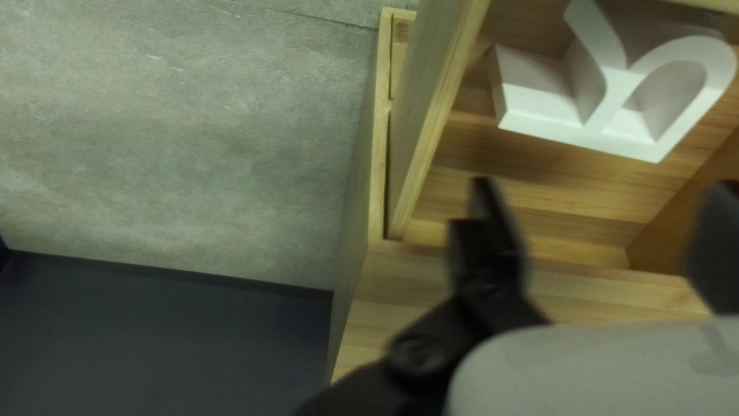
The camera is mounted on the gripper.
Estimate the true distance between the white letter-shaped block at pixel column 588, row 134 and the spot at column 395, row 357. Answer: 132 mm.
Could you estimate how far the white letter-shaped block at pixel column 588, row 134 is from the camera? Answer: 197 mm.
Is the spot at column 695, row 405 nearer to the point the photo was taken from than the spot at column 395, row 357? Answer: Yes.
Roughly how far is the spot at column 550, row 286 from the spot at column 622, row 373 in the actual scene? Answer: 149 mm.
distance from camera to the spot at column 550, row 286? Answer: 219 mm.
